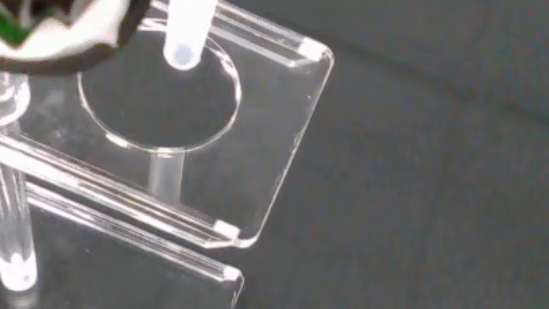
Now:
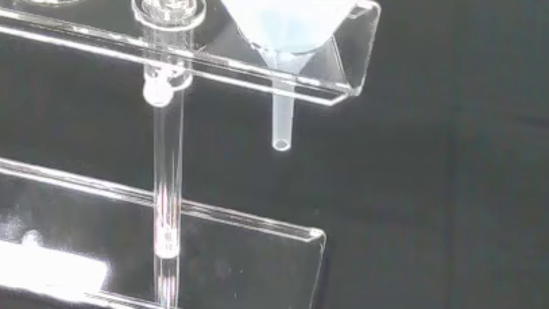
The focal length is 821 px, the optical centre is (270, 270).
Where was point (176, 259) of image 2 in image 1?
[32, 295]
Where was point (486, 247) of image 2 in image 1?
out of view
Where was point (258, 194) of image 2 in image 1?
hidden
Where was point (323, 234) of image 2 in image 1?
[240, 277]
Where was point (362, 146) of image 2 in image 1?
[324, 142]
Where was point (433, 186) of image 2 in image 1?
[403, 218]
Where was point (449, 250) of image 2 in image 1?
out of view
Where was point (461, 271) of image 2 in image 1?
out of view
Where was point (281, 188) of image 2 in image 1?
hidden
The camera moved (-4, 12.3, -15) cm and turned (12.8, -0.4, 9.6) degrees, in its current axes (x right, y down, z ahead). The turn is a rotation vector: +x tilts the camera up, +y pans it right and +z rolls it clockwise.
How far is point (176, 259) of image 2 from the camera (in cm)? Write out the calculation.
In image 1: (32, 295)
Lens distortion: small
Corrected for the turn = (32, 295) rotated by (-12.8, 0.4, -9.6) degrees = (53, 523)
Shift in y = 523 - 259 = 264 px
Pixels from centre = 523 - 270 = 253 px
Depth = (focal length * move down - pixels from centre * move ahead) / shift = (821 * 12.3 - 253 * (-15)) / 264 = (10098.3 - (-3795)) / 264 = 13893.3 / 264 = 52.6 cm
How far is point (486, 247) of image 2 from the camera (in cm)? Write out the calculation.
In image 1: out of view, so can't triangulate
Depth ≈ 57.8 cm
